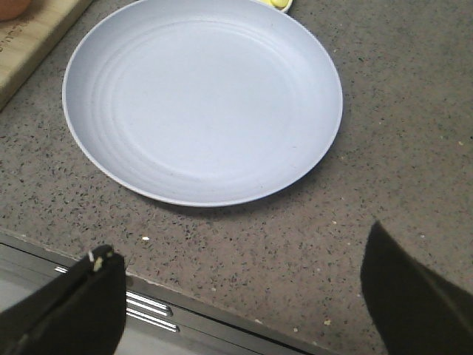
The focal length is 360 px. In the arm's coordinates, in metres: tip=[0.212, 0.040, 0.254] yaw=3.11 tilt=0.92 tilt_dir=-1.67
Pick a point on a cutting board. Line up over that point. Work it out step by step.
Cutting board: at (28, 36)
Spot straight below the gripper: (224, 334)
Error right in the picture ≈ -0.181 m
Error up in the picture ≈ 0.245 m
Picture right, in the arm's axes = (cos(yaw), sin(yaw)) = (cos(3.11), sin(3.11)) = (-1.000, 0.032)
Picture up, in the arm's axes = (-sin(yaw), cos(yaw)) = (-0.032, -1.000)
Move = error right * picture right + error up * picture up = -0.181 * (-1.000, 0.032) + 0.245 * (-0.032, -1.000) = (0.173, -0.251) m
New position = tip + move = (0.212, 0.040) + (0.173, -0.251) = (0.385, -0.211) m
Length of the move = sqrt(0.173^2 + (-0.251)^2) = 0.305 m
Already lined up (within 0.02 m)? 0.305 >= 0.02, so no
